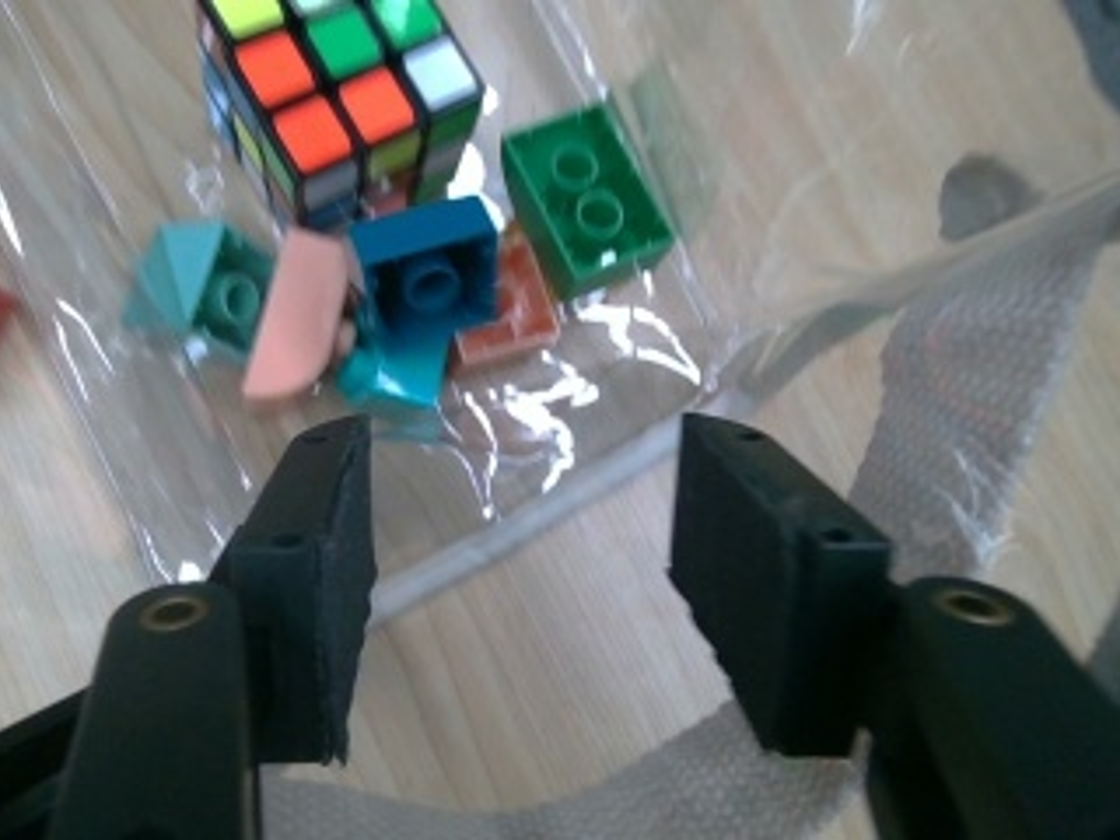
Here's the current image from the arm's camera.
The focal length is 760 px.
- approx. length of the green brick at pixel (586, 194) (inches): 2.0
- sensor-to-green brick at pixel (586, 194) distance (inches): 8.3
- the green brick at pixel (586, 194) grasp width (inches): 1.4
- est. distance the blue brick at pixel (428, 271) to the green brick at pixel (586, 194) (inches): 2.0
